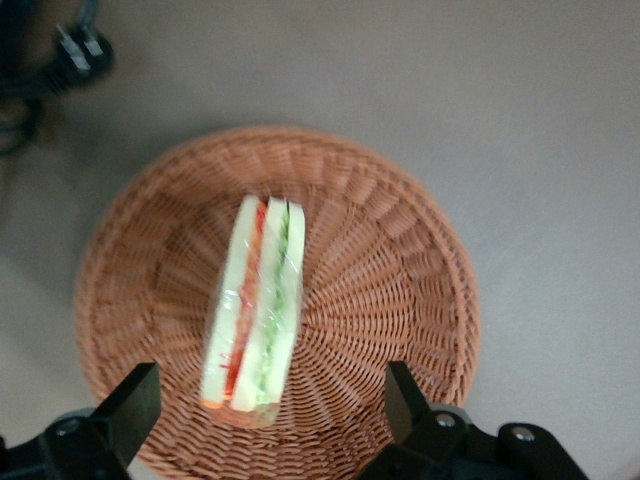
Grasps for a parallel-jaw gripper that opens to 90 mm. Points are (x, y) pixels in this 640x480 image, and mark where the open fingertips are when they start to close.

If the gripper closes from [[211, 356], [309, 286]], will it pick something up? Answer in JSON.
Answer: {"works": false, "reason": "finger_hits_object"}

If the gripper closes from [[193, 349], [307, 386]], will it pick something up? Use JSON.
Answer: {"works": true}

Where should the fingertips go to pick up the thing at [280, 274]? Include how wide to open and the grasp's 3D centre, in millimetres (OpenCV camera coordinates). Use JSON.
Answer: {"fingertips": [[197, 301], [325, 326]], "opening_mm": 85, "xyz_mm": [-40, 45, 251]}

